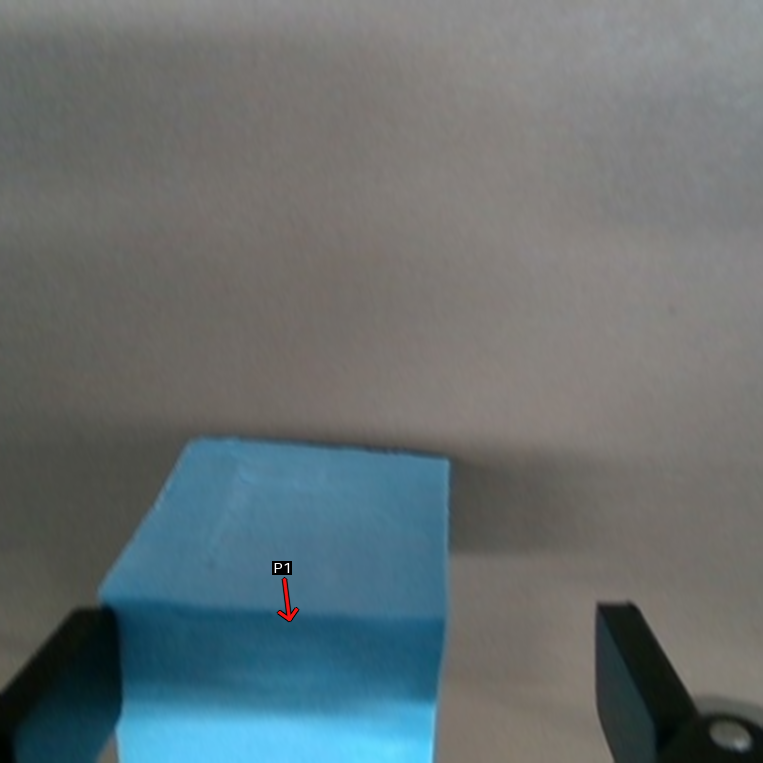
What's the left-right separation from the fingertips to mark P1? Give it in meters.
0.011 metres left
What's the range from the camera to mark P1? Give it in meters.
approx. 0.141 metres
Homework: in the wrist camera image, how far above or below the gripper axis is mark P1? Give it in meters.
0.011 metres up
